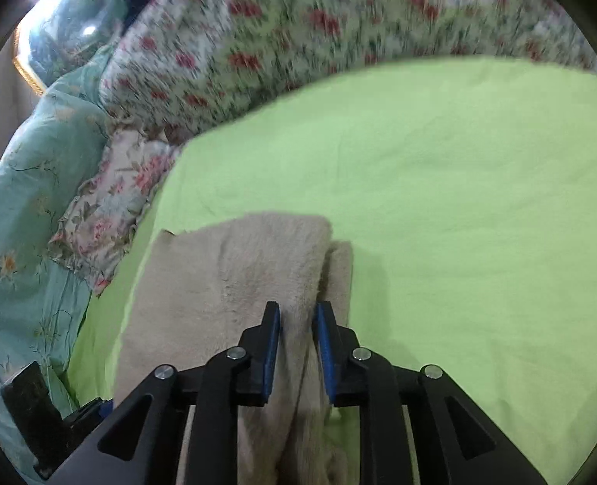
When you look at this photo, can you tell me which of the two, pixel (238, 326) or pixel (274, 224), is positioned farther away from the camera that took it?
pixel (274, 224)
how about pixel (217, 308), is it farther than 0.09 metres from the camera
yep
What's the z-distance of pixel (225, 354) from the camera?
approximately 0.075 metres
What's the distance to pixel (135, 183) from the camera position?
approximately 0.435 metres
